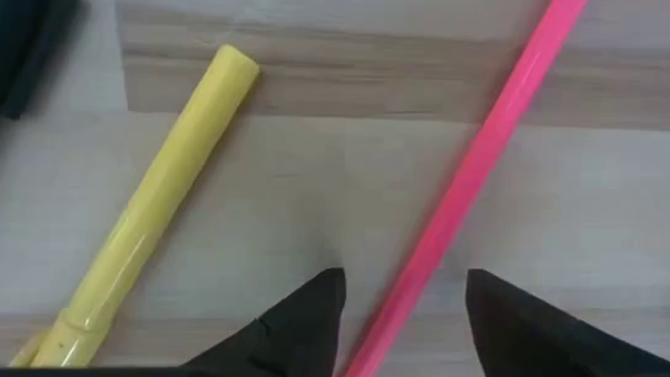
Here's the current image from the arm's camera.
**Question:** displacement to the yellow highlighter, fingertip origin, gripper axes
Use inches.
**Answer:** Approximately 3.3 in to the left, 0.3 in down and 0.7 in back.

**Question:** How much lateral travel brings the tool tip in line with the pink pencil, in inches?
**Answer:** 1.3 in to the right.

**Question:** How far is the pink pencil from where the picture was taken, in inches?
**Answer:** Maybe 3.6 in.

**Question:** camera view, up or down, to get the fingers pointed at the pink pencil
**Answer:** Go up to aim at the pink pencil.

